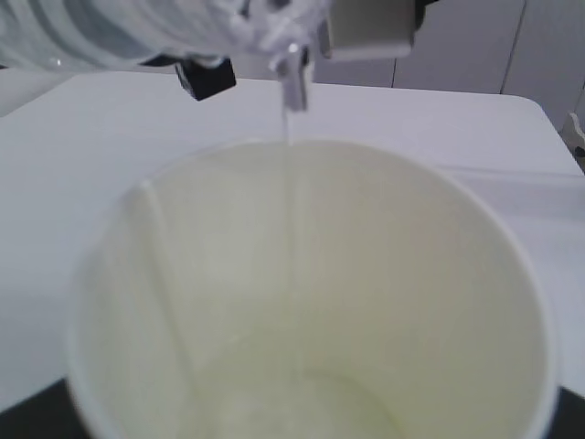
Find the distance between pixel (217, 105) and the camera. Roughly is fine. Tell me briefly.
In camera coordinates, pixel (217, 105) has a depth of 51 centimetres.
Find the distance between pixel (547, 145) and the camera. Roughly is fine. Tell me briefly.
In camera coordinates, pixel (547, 145) has a depth of 44 centimetres.
Find the distance between pixel (448, 96) and the camera. Roughly is fine. Tell me briefly.
In camera coordinates, pixel (448, 96) has a depth of 54 centimetres.
Find the distance between pixel (1, 194) and the camera. Roughly is fine. Tell me briefly.
In camera coordinates, pixel (1, 194) has a depth of 36 centimetres.
Find the distance between pixel (580, 210) and the camera. Roughly is fine. Tell me briefly.
In camera coordinates, pixel (580, 210) has a depth of 35 centimetres.
